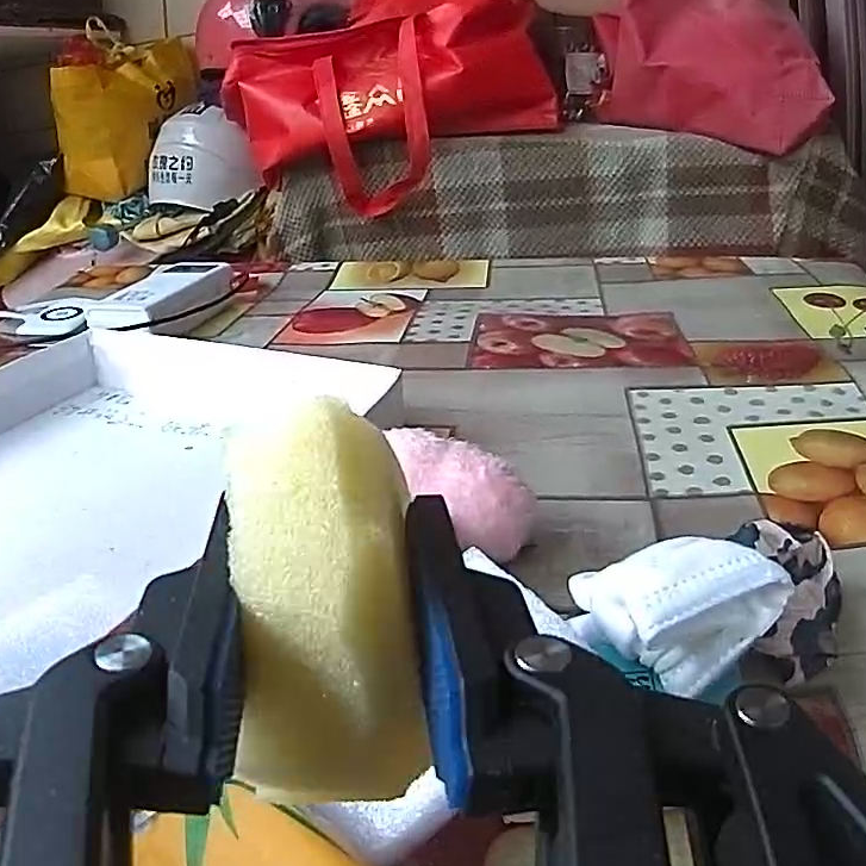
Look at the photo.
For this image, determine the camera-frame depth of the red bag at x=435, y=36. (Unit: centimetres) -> The camera is 81.0 centimetres from the red bag at x=435, y=36.
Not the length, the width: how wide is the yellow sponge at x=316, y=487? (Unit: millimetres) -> 22 millimetres wide.
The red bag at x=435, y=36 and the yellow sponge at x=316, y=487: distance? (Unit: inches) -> I'd say 31.7 inches.
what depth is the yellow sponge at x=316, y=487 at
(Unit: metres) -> About 0.099 metres from the camera.
